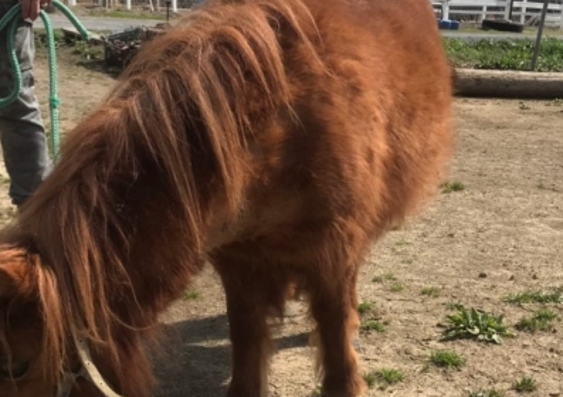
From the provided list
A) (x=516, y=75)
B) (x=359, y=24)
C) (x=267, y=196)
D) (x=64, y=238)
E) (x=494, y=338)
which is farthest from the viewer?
(x=516, y=75)

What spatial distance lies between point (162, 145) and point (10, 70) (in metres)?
2.03

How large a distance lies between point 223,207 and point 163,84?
1.20 ft

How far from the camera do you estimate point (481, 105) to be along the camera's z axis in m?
9.39

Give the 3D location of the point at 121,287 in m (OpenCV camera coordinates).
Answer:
(-0.41, 0.22, 2.09)

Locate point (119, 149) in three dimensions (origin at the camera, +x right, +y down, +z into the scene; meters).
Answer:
(-0.41, -0.12, 2.11)

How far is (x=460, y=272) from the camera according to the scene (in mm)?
4347

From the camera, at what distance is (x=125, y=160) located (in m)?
2.11

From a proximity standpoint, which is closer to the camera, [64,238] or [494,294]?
[64,238]

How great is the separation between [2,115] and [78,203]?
2097mm

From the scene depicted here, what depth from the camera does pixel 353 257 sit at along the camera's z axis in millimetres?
2767

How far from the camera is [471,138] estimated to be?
7.55 meters

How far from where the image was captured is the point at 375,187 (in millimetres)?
2751

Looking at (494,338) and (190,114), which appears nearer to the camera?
(190,114)

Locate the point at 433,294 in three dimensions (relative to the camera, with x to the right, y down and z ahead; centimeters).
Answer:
(73, 47, 406)

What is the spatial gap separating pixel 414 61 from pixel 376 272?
1.38 meters

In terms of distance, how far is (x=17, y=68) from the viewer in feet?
11.6

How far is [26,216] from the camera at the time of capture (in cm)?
205

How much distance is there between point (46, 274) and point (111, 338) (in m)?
0.27

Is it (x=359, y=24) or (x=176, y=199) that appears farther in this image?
(x=359, y=24)

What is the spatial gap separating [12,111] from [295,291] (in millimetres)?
1738

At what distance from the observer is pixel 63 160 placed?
2149 mm

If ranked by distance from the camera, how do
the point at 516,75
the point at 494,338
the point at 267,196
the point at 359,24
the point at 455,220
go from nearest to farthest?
the point at 267,196, the point at 359,24, the point at 494,338, the point at 455,220, the point at 516,75
